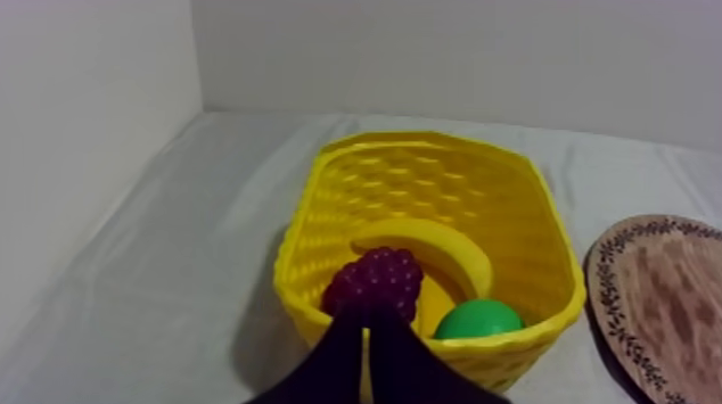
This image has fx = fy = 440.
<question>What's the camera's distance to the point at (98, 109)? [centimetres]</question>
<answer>~45.1 cm</answer>
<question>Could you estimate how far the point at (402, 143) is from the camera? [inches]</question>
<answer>~15.6 in</answer>
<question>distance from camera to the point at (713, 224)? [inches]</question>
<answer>~17.0 in</answer>
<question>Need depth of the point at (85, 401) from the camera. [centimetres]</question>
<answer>~28.2 cm</answer>
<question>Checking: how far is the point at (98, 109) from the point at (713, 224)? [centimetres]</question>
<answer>~78.0 cm</answer>
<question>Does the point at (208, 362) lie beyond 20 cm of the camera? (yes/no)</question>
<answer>Yes</answer>
